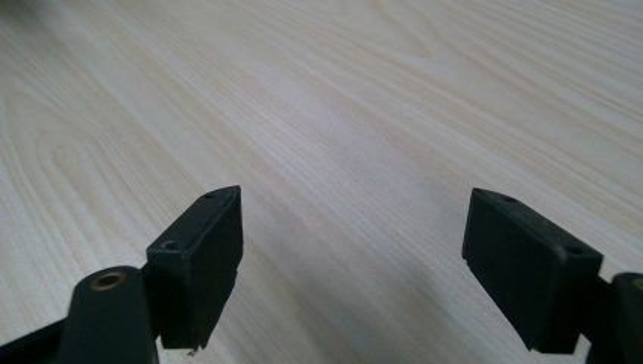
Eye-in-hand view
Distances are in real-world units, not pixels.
- Calculate the distance from point <398, 251> to point <431, 231>.
- Straight line: 0.016 m.
- How much distance separates the camera from point <419, 122>?
- Somewhere near 0.156 m.
- how far is point <102, 191> from point <226, 61> in real life
- I get 0.091 m.
- What is the depth value of point <398, 251>?
- The camera is 0.128 m from point <398, 251>.
- What distance separates point <176, 279> from the camera?
- 0.061 m from the camera.
- Not the pixel distance, the real one: how far is point <604, 82> from point <419, 122>?
- approx 0.097 m
- Tell me if point <102, 191> is beyond 0.2 m from the camera. True or false?
- false
